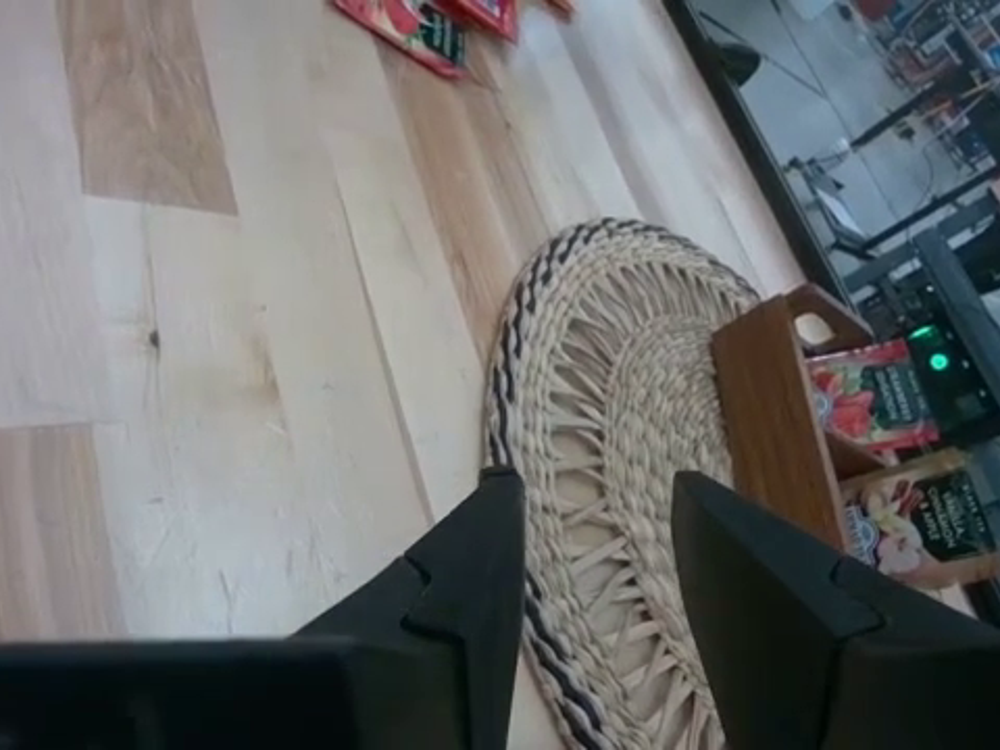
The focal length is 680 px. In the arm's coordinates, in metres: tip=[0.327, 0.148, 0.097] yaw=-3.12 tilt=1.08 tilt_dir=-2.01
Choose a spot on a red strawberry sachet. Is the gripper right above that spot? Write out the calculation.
Red strawberry sachet: pixel (411, 32)
Where the gripper would land: (304, 614)
Gap right in the image ≈ 0.007 m
Gap up in the image ≈ 0.296 m
Image right, in the arm's axes = (cos(yaw), sin(yaw)) = (cos(-3.12), sin(-3.12)) = (-1.000, -0.022)
Image up, in the arm's axes = (-sin(yaw), cos(yaw)) = (0.022, -1.000)
Move = gap right · image right + gap up · image up = 0.007 · (-1.000, -0.022) + 0.296 · (0.022, -1.000) = (0.000, -0.296) m
Goal = tip + move = (0.327, 0.148) + (0.000, -0.296) = (0.327, -0.148) m
Length of the move = √(0.000² + (-0.296)²) = 0.296 m
Lined up (within 0.02 m)? 0.296 ≥ 0.02, so no
